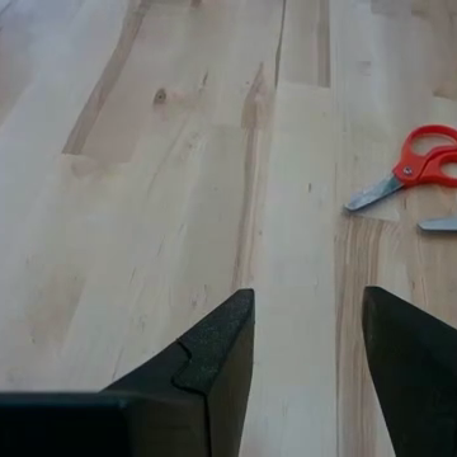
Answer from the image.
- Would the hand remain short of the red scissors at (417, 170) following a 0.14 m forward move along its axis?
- yes
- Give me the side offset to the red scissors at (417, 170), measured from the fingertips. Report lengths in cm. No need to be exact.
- 9 cm right
